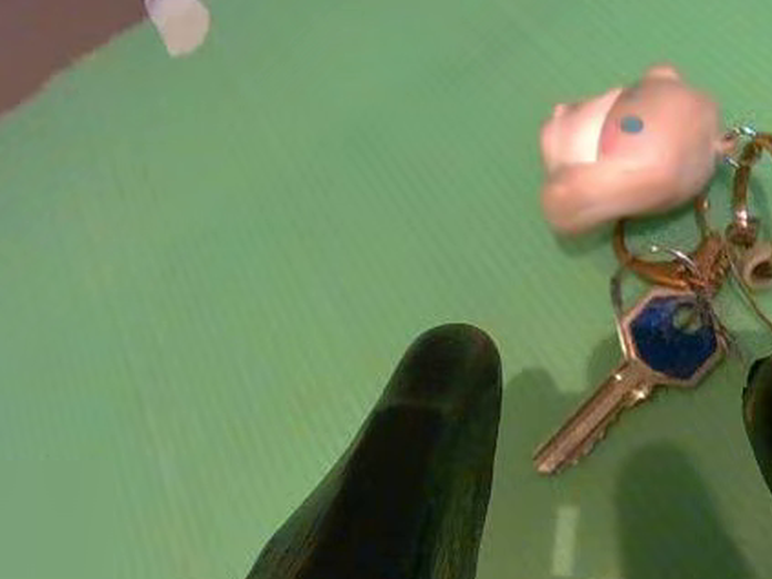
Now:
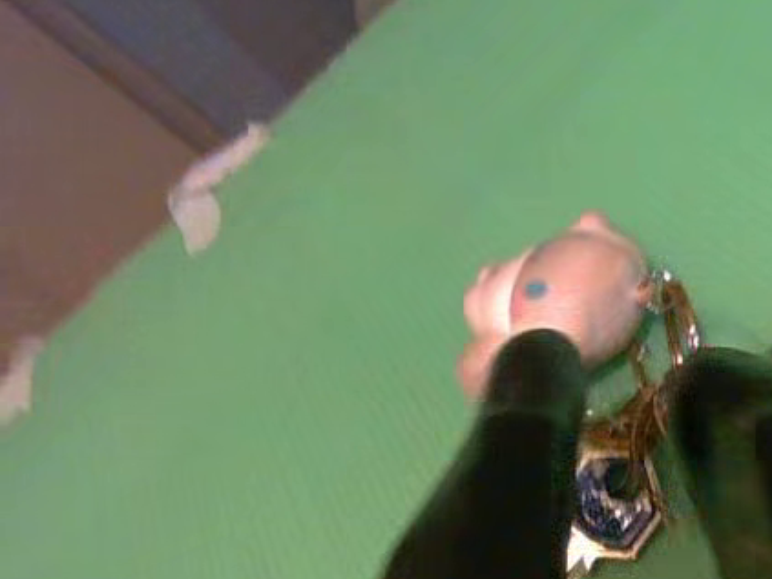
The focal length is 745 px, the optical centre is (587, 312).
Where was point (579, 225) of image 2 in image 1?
[655, 72]
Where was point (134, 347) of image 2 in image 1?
[108, 147]
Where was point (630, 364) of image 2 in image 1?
[694, 214]
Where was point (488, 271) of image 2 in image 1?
[565, 106]
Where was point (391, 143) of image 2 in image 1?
out of view
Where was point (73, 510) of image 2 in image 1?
[48, 305]
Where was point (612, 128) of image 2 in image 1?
out of view
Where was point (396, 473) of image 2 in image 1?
[432, 295]
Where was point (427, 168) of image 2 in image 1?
out of view
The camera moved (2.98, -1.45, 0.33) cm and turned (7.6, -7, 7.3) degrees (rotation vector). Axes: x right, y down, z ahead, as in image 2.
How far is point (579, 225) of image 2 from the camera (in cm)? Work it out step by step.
Same point in image 1: (655, 72)
Lens distortion: small
Without the rotation = (655, 72) rotated by (-7.6, 7, -7.3) degrees = (720, 162)
Shift in x = 720 - 579 = 141 px
Pixels from centre = 720 - 587 = 133 px
Depth = (focal length * move right - pixels from centre * move ahead) / shift = (745 * 2.98 - 133 * 0.33) / 141 = (2220.1 - 43.89) / 141 = 2176.21 / 141 = 15.4 cm
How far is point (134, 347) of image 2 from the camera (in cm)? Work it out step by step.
Same point in image 1: (108, 147)
Lens distortion: small
Without the rotation = (108, 147) rotated by (-7.6, 7, -7.3) degrees = (224, 307)
Shift in x = 224 - 134 = 90 px
Pixels from centre = 224 - 587 = -363 px
Depth = (focal length * move right - pixels from centre * move ahead) / shift = (745 * 2.98 - (-363) * 0.33) / 90 = (2220.1 - (-119.79)) / 90 = 2339.89 / 90 = 26.0 cm
